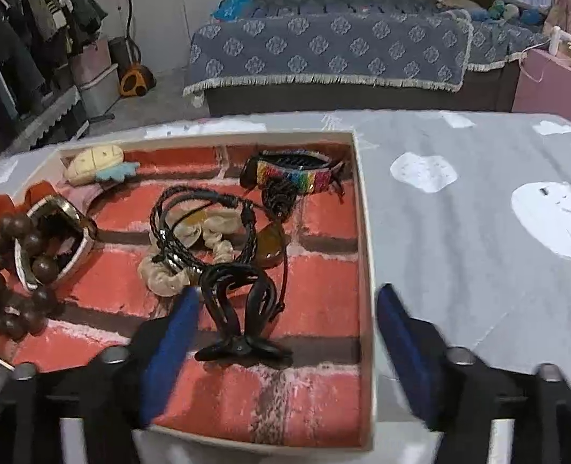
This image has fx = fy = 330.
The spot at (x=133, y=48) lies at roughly 2545 millimeters from the camera.
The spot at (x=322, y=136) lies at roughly 272 millimeters from the camera.
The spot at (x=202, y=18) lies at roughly 2709 millimeters from the camera.
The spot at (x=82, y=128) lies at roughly 2120 millimeters from the camera.
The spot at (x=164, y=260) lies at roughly 183 millimeters from the camera.
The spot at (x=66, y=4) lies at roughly 1469 millimeters from the camera.
